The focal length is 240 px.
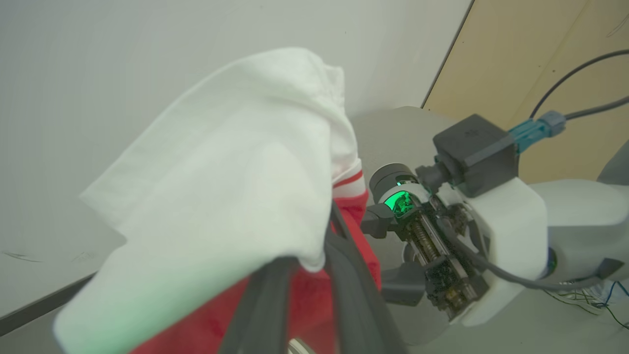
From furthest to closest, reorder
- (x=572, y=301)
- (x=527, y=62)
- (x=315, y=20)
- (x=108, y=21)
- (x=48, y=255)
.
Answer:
(x=527, y=62)
(x=572, y=301)
(x=315, y=20)
(x=48, y=255)
(x=108, y=21)

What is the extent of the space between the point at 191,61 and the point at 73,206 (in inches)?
13.11

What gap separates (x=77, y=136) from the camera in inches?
14.21

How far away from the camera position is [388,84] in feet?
3.83

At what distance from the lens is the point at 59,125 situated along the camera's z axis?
337mm

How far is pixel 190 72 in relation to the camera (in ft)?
1.47

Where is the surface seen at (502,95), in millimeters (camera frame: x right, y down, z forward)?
(1013, -391, 1251)

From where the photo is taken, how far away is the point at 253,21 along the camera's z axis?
49.2 centimetres

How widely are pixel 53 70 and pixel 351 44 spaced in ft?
2.38

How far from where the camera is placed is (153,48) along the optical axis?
0.38 metres

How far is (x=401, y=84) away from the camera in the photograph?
1.29 metres

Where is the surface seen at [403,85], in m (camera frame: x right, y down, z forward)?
(0.502, -0.464, 1.336)

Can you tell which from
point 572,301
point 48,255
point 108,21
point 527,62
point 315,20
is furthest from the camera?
point 527,62

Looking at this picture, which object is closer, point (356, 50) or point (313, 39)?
point (313, 39)

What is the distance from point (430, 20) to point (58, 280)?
161.6cm

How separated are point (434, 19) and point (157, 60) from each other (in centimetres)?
131.5

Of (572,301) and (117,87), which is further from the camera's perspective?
(572,301)

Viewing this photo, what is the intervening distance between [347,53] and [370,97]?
1.128 ft

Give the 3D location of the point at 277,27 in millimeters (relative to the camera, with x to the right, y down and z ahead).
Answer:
(-83, -323, 542)

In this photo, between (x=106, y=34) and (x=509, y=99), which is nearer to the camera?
(x=106, y=34)

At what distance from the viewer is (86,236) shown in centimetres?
44.9

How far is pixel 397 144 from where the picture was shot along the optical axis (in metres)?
0.68

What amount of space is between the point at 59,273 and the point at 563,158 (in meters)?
2.08
